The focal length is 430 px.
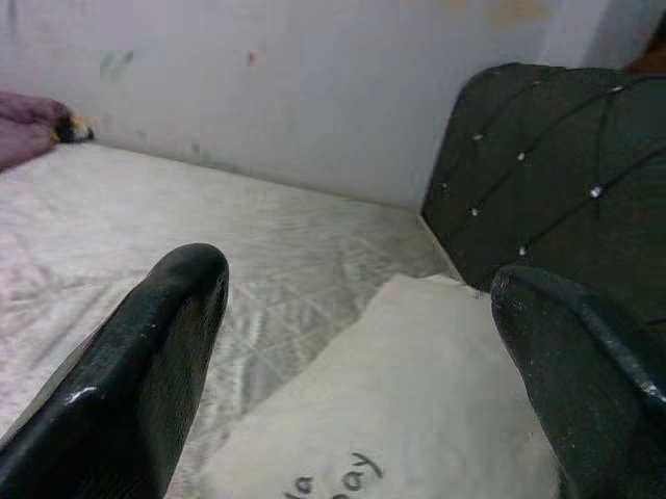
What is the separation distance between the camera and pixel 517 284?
93mm

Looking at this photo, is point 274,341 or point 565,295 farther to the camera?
point 274,341

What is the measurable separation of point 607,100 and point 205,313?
35.16 inches

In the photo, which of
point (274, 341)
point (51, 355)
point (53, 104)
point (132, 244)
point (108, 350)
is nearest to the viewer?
point (108, 350)

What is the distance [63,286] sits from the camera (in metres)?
0.719

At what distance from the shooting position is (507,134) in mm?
1031

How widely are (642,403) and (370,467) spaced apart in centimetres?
36.2

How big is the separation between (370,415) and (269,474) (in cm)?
11.1

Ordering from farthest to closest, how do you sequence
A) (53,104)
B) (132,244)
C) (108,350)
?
(53,104)
(132,244)
(108,350)

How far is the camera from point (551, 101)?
899 millimetres

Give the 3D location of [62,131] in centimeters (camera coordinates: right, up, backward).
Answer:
(-86.3, 37.4, -133.1)

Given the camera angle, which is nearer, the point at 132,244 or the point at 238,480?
the point at 238,480

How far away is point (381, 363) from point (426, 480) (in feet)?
0.496

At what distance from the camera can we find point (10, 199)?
0.950 meters

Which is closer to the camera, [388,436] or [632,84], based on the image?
[388,436]

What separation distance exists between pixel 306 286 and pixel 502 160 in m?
0.573

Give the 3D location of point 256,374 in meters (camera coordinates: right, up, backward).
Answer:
(-0.119, -0.191, -0.638)

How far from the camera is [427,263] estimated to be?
1.157 metres

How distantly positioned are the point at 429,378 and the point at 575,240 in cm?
43.5

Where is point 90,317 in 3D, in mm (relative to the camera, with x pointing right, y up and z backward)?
(-388, -108, -665)

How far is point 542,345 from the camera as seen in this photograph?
0.272ft

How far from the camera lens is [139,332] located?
64mm

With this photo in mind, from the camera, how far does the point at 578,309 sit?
0.073 meters
